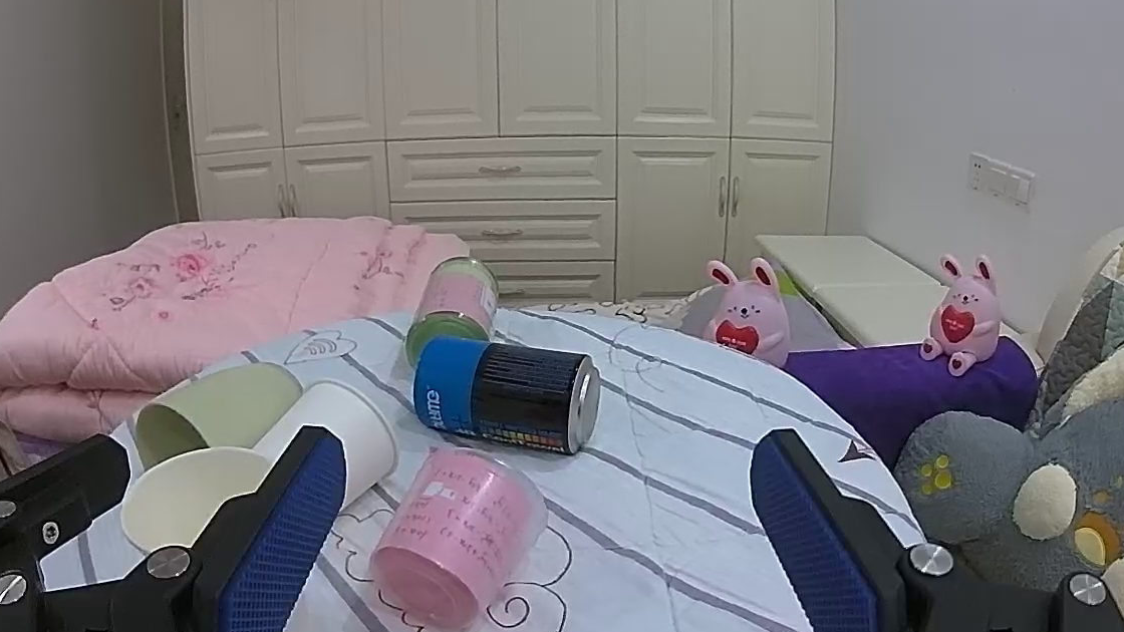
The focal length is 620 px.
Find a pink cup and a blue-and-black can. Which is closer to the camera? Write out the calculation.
Pink cup: at (469, 518), depth ≈ 25.1 cm
Blue-and-black can: at (486, 391), depth ≈ 37.7 cm
Comparison: 25.1 < 37.7
Answer: pink cup
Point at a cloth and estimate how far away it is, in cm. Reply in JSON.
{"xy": [129, 323], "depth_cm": 90.2}
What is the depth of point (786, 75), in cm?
195.5
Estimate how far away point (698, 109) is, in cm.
200.2
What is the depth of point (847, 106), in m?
1.870
